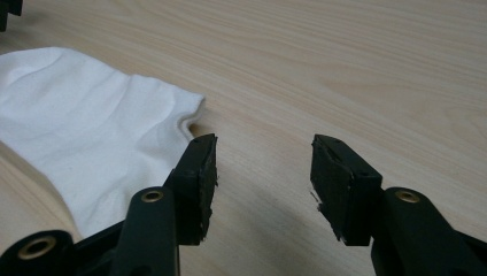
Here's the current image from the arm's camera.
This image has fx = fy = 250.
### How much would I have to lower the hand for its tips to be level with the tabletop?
approximately 2.8 centimeters

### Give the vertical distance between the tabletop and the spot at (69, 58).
approximately 2.0 centimeters

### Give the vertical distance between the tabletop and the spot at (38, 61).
approximately 2.0 centimeters

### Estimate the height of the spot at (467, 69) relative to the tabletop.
approximately 0.0 centimeters

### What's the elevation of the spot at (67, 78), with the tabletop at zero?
approximately 1.6 centimeters

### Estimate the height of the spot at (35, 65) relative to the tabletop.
approximately 2.0 centimeters

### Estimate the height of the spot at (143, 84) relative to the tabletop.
approximately 1.7 centimeters

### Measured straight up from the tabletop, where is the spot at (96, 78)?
approximately 1.6 centimeters

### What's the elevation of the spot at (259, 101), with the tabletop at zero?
approximately 0.0 centimeters

